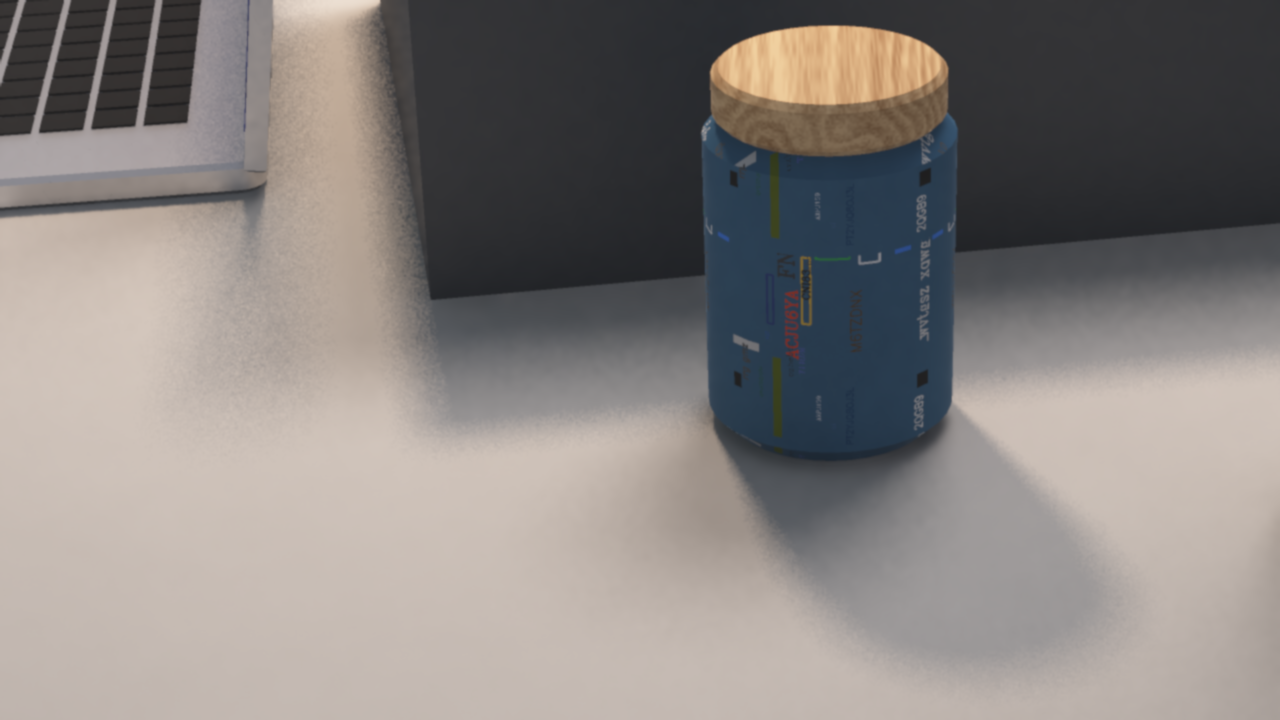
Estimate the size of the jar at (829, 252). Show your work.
True size ~ 12.4 cm
Edges: (829, 26), (829, 460)
Size in pixels = 460 - 26 = 434 px
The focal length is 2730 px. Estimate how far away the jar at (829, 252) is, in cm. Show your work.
Distance from the camera = focal length * true size / size in pixels = 2730 * 12.4 / 434 = 78.0 cm
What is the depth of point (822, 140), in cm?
73.5
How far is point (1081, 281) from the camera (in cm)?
88.4
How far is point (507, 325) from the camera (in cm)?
87.0
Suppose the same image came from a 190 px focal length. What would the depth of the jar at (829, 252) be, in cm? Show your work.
Distance from the camera = focal length * true size / size in pixels = 190 * 12.4 / 434 = 5.4 cm
